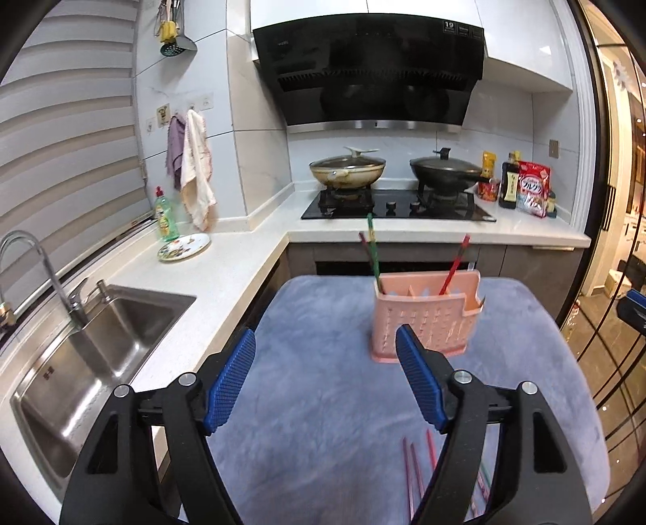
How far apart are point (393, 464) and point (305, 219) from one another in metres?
0.807

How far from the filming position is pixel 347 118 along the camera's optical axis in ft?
3.440

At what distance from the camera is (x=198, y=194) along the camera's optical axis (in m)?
0.752

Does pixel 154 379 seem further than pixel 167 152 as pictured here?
No

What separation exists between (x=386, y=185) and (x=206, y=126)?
3.008 ft

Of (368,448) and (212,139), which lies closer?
(368,448)

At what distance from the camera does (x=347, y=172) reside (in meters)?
0.867

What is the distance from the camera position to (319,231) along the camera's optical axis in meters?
0.804

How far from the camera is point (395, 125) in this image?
104.1 centimetres

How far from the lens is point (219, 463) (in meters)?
0.242

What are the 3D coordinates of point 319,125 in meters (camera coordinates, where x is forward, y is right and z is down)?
(1.104, -0.020, -0.677)

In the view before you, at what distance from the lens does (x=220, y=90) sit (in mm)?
615

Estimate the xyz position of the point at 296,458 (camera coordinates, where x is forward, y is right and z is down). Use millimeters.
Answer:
(260, -37, 268)

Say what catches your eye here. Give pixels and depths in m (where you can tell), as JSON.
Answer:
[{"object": "plate", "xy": [184, 246], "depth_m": 0.764}, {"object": "red chopstick", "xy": [454, 265], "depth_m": 0.370}, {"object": "blue-grey mat", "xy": [323, 384], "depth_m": 0.373}, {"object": "steel sink", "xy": [89, 355]}, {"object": "pink perforated utensil holder", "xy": [424, 323], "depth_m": 0.353}, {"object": "green chopstick", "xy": [372, 246]}]

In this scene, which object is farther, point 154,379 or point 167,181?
point 167,181

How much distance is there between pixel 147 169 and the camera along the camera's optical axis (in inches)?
30.75

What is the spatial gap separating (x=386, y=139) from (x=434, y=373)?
128.8 centimetres

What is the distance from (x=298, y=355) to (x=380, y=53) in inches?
39.79
